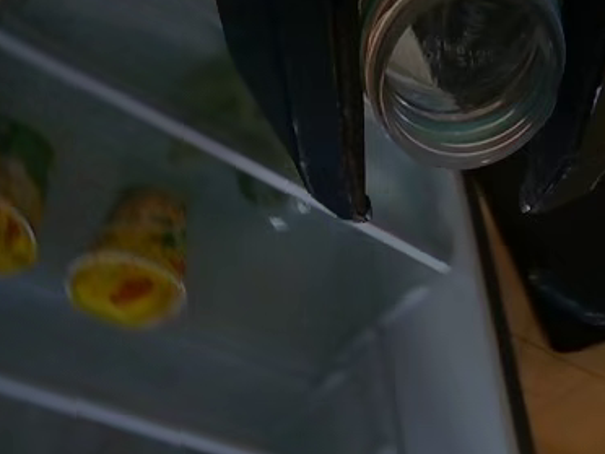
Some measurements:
Operator: From the camera's point of view, is point 127,240 or point 495,36 farther away?
Robot: point 127,240
Operator: What's the camera's distance to point 488,368? I need it in m. No need to be exact.
Robot: about 0.56 metres
Operator: Give me the range from the camera to point 405,321. I need it in m. No need to be exact.
Robot: about 0.69 metres
